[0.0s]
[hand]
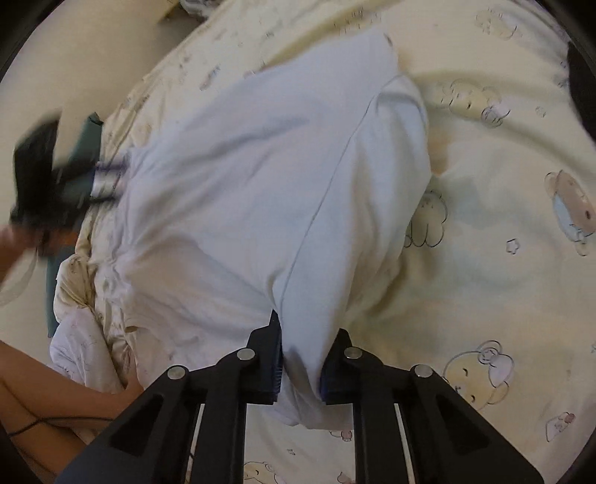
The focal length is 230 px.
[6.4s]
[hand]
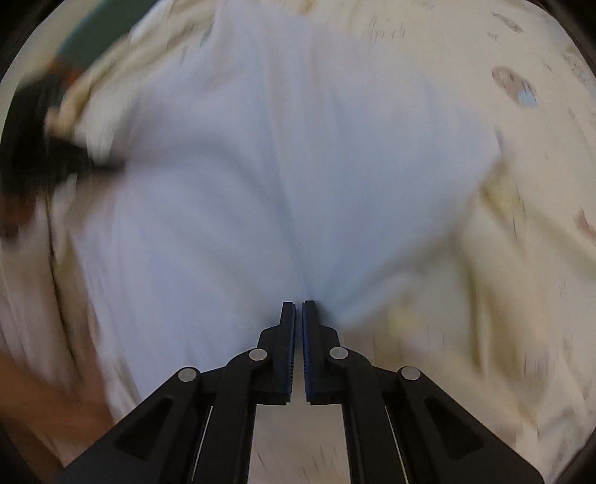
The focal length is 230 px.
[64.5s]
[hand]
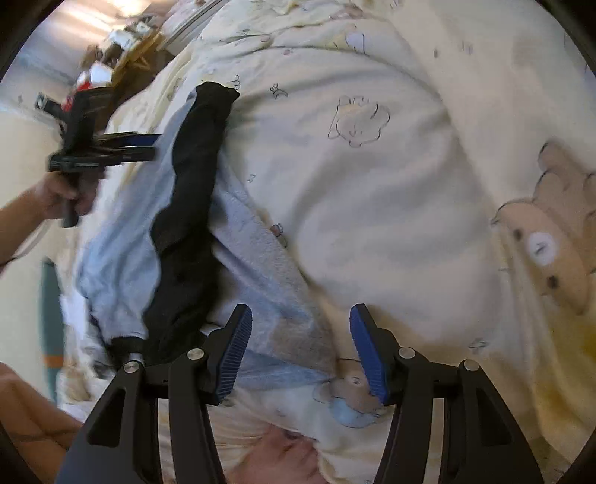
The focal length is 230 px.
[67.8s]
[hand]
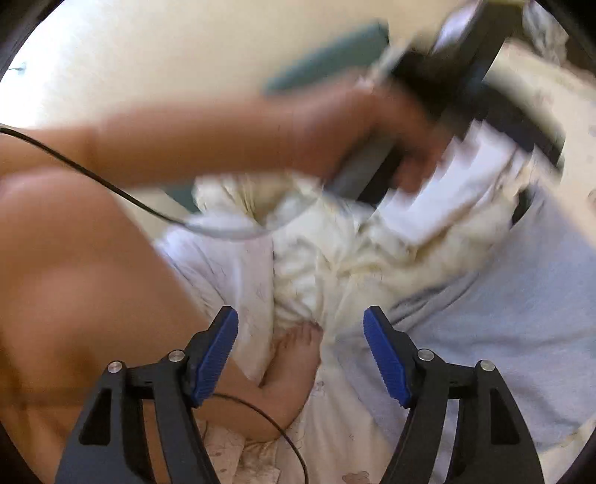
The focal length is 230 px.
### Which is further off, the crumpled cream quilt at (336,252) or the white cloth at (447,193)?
the crumpled cream quilt

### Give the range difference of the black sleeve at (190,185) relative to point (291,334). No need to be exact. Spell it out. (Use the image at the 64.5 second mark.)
two inches

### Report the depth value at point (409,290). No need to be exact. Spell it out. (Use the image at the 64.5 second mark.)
five inches

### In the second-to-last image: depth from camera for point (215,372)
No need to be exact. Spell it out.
three inches

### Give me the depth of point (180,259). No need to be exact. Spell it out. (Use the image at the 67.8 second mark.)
thirteen inches

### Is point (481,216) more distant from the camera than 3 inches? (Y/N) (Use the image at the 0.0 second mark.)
Y

